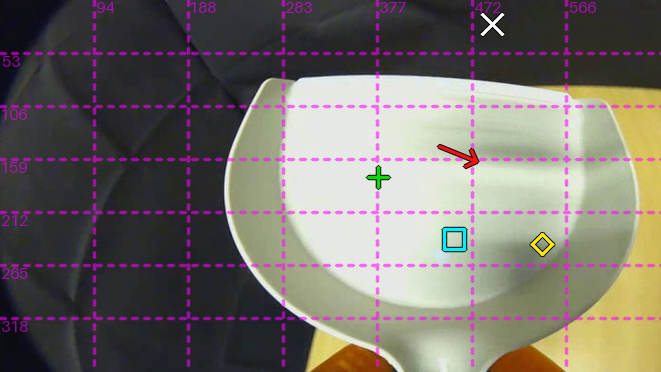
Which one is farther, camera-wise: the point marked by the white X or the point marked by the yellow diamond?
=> the point marked by the white X
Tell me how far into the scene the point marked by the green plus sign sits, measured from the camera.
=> around 163 millimeters
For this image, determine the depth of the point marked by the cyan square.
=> around 140 millimeters
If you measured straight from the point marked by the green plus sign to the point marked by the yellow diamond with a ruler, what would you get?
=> around 100 millimeters
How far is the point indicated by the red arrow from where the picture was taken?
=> around 149 millimeters
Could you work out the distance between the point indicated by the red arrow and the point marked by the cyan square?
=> around 51 millimeters
